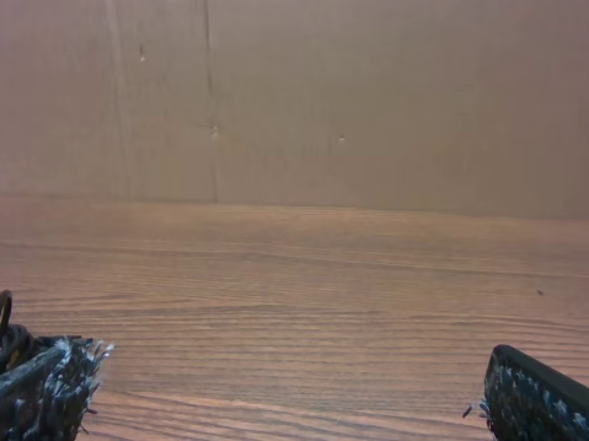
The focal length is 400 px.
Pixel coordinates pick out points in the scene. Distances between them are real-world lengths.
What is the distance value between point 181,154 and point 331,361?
41.9 cm

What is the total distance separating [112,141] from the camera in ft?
2.056

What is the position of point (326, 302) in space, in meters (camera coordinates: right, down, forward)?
(0.033, 0.086, 0.417)

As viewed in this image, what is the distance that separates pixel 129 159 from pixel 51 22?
21.6cm

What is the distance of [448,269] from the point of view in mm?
476

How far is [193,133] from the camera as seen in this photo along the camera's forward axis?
610 millimetres

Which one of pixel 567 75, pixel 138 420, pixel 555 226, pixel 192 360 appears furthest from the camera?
pixel 555 226

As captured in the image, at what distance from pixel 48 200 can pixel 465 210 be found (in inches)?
26.60

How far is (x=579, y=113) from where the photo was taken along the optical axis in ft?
1.805

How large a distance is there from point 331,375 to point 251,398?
0.068m

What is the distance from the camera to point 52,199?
2.149 feet

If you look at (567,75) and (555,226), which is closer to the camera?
(567,75)

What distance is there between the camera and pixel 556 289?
44.1cm

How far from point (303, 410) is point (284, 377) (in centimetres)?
3.4

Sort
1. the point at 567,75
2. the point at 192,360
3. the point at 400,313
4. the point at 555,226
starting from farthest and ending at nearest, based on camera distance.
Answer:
the point at 555,226, the point at 567,75, the point at 400,313, the point at 192,360

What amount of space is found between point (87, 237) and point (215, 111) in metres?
0.254

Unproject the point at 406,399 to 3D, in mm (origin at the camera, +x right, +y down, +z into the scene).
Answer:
(87, 139, 308)

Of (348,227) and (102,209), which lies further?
(102,209)

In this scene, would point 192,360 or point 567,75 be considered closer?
point 192,360

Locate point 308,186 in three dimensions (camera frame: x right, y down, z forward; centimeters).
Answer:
(2.1, -5.4, 62.9)

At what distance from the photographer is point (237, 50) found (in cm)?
55.6

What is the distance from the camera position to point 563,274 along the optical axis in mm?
467

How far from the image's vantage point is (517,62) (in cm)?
52.9
